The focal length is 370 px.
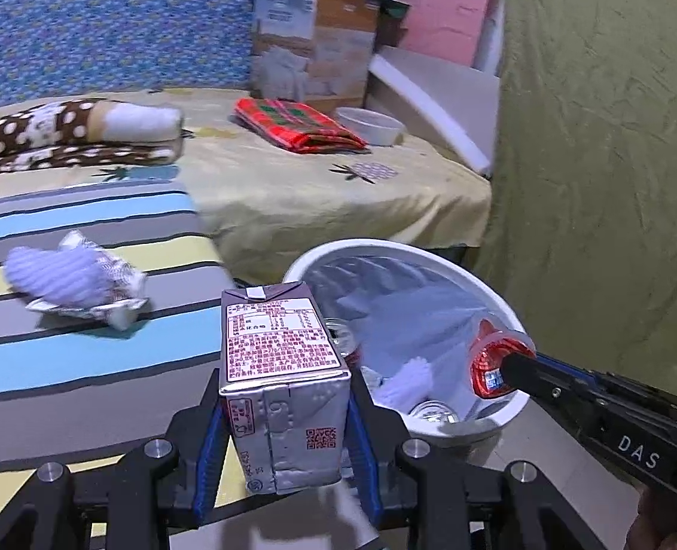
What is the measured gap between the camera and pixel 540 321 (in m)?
0.953

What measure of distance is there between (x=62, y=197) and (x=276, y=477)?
0.419 m

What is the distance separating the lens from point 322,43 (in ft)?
3.481

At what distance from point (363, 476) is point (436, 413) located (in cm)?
24.1

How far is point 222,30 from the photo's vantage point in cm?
118.9

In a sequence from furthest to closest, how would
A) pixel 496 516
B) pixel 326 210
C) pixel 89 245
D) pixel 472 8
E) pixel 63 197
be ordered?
pixel 472 8
pixel 326 210
pixel 63 197
pixel 89 245
pixel 496 516

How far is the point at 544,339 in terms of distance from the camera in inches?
37.41

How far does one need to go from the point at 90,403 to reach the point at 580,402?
261 mm

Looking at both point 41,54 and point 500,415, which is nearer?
point 500,415

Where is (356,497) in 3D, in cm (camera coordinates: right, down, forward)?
(1.4, 12.5, 18.1)

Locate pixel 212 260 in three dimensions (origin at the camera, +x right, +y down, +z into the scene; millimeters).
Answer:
(-114, -13, 321)

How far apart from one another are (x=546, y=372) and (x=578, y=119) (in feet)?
2.985

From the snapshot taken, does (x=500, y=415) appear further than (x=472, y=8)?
No

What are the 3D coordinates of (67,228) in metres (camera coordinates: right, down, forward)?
(-0.276, -0.051, 0.303)

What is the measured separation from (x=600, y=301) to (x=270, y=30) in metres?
1.393

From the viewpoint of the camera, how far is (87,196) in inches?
14.04

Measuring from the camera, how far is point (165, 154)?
65.7 centimetres

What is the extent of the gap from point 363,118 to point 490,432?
1.158 metres

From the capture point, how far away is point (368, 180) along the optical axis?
0.807 m

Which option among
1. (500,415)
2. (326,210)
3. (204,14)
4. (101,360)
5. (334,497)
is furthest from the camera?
(204,14)

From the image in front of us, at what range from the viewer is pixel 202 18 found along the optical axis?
1.112m

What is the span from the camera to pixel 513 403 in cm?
25.9

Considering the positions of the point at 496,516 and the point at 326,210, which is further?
the point at 326,210
